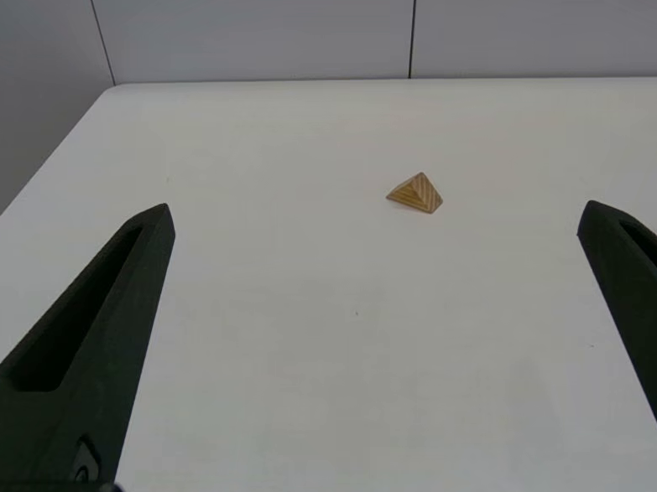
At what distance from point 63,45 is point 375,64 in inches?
15.88

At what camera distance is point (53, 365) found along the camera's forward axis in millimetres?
80

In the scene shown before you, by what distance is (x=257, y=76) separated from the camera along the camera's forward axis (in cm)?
72.1

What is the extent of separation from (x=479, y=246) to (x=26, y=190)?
0.425m

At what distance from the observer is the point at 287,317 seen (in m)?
0.389

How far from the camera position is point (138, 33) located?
0.689 metres

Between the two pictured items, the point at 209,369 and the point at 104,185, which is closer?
the point at 209,369

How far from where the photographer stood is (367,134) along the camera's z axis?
1.951ft

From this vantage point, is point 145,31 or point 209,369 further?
point 145,31

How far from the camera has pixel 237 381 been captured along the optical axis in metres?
0.347

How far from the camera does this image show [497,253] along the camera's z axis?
437 mm

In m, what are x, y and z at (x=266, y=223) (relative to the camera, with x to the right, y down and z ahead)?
(-0.054, -0.020, 0.475)

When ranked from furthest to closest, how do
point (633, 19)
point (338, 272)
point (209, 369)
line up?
point (633, 19) > point (338, 272) > point (209, 369)

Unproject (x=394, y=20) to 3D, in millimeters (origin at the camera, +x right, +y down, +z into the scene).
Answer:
(82, -281, 667)

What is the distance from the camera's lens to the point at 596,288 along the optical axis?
0.404 meters

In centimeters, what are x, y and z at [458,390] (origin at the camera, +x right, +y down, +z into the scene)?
(8.2, 9.1, 33.8)

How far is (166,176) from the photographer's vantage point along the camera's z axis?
1.766 feet

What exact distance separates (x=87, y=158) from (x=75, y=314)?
21.12 inches

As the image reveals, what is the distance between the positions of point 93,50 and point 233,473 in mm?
608

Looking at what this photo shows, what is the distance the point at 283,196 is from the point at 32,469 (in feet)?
1.483

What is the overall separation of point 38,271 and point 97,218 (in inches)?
2.90

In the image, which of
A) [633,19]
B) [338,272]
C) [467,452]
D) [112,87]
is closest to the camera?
[467,452]

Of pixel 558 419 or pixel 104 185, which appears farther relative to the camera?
pixel 104 185
